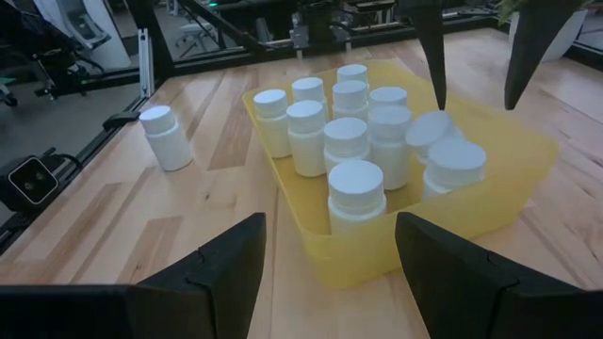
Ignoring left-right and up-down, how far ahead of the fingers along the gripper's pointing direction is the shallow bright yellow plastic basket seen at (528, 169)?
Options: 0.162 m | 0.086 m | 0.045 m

0.086 m

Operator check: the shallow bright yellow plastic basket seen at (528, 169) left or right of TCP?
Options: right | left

right

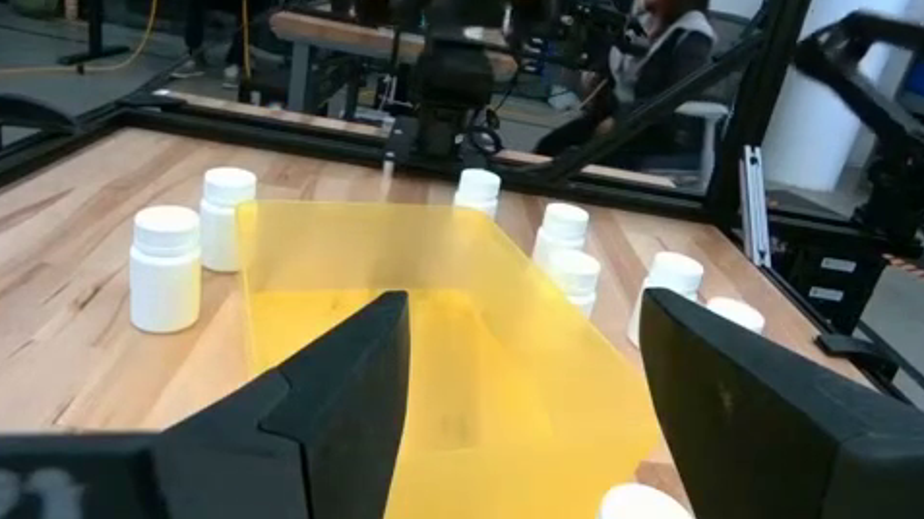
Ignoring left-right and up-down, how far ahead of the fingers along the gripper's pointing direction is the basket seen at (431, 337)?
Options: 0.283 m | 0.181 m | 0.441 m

0.283 m

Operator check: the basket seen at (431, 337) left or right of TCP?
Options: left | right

left

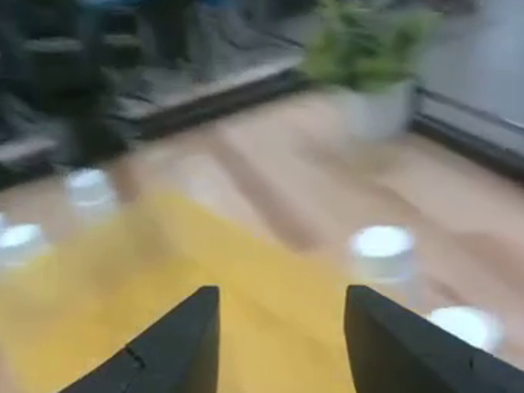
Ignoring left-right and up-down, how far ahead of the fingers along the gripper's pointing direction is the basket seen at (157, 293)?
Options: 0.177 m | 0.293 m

0.293 m

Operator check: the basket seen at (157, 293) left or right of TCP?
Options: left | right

left

